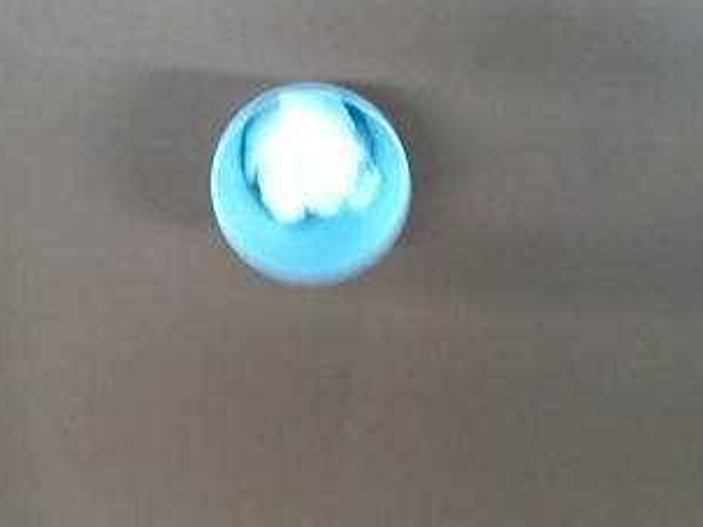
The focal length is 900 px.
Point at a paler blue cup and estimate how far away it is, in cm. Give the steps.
Pixel: (319, 249)
Edges: (310, 82), (310, 284)
Size in the image = 284 - 82 = 202 px
True size ≈ 8.5 cm
Depth = focal length · true size / size in the image = 900 · 8.5 / 202 = 37.9 cm
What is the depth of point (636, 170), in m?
0.428
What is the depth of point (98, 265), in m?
0.449
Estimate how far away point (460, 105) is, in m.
0.419
